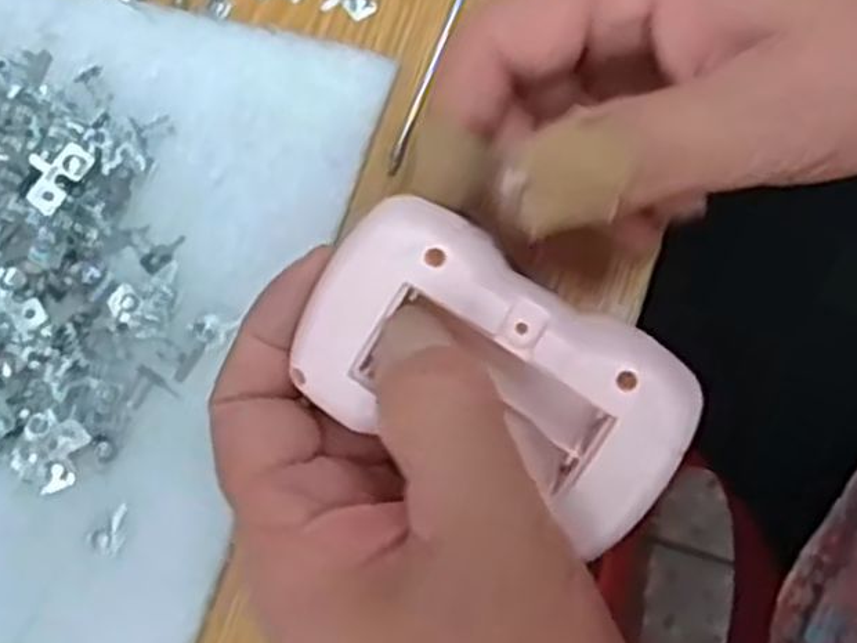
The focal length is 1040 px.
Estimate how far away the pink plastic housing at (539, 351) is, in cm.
22.6
